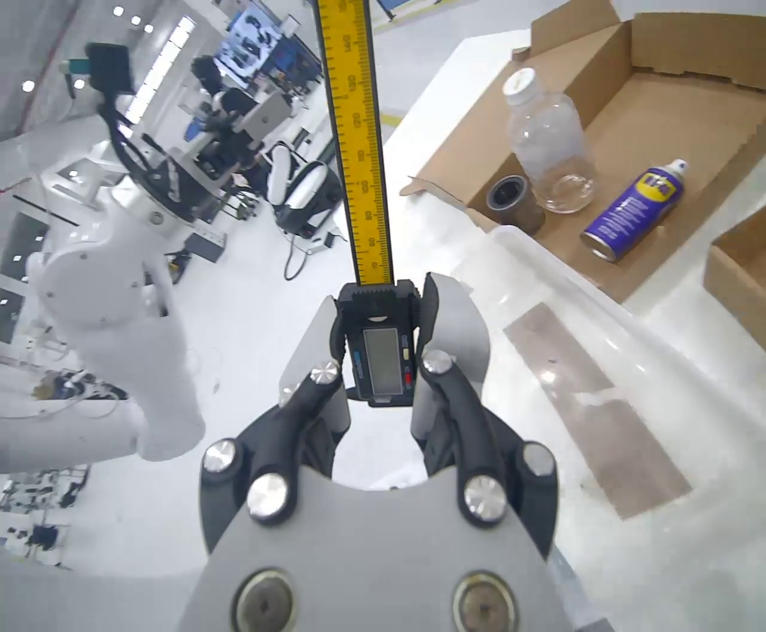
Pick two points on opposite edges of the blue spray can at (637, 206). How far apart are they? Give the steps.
Real span: about 4.6 cm
Edges: (623, 192), (656, 225)
Span in pixels = sqrt((656 - 623)^2 + (225 - 192)^2) = 47 px
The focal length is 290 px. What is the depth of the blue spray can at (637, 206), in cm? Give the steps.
Distance from the camera = focal length * real span / span in pixels = 290 * 4.6 / 47 = 28.4 cm
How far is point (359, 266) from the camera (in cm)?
12.0
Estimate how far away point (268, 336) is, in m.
2.520
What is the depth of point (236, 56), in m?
4.759
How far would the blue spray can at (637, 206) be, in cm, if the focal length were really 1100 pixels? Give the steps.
Distance from the camera = focal length * real span / span in pixels = 1100 * 4.6 / 47 = 107.7 cm
